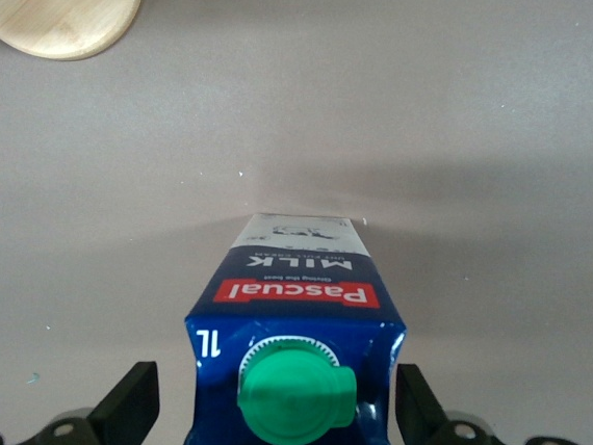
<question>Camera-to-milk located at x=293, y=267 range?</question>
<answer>17.7 centimeters.</answer>
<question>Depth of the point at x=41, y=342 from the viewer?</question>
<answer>34.0 centimeters.</answer>
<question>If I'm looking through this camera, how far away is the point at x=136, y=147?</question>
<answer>30.6 centimeters.</answer>
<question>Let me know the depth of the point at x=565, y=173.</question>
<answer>30.4 centimeters.</answer>
